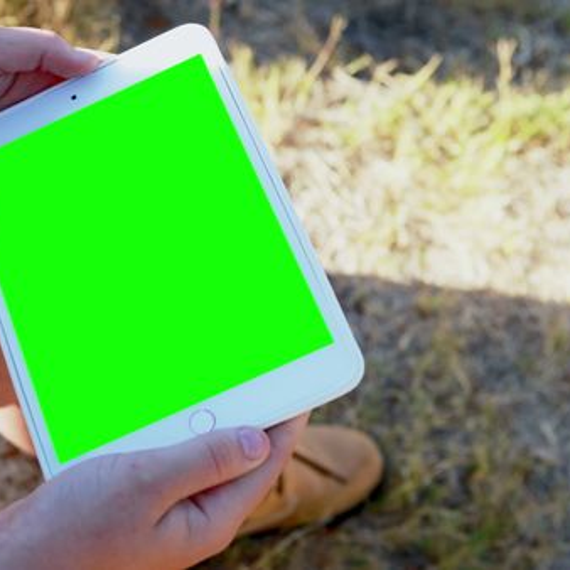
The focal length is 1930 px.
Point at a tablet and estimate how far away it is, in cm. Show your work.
Pixel: (145, 258)
Edges: (54, 86), (233, 424)
Size in pixels = sqrt((233 - 54)**2 + (424 - 86)**2) = 382 px
Actual size ~ 16.5 cm
Depth = focal length * actual size / size in pixels = 1930 * 16.5 / 382 = 83.4 cm
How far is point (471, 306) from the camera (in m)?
1.202
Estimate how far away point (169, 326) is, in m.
0.825
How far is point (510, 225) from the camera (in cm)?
123.2
